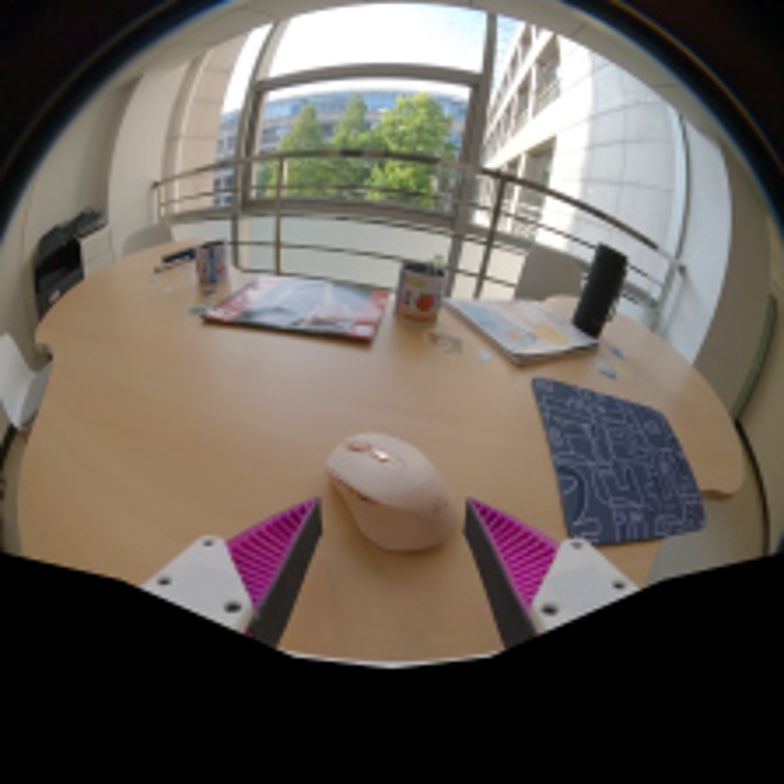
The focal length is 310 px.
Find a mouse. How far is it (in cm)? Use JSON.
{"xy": [393, 495], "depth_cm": 19.1}
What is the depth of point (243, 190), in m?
1.61
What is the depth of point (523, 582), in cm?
7.6
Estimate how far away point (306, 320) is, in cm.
42.6
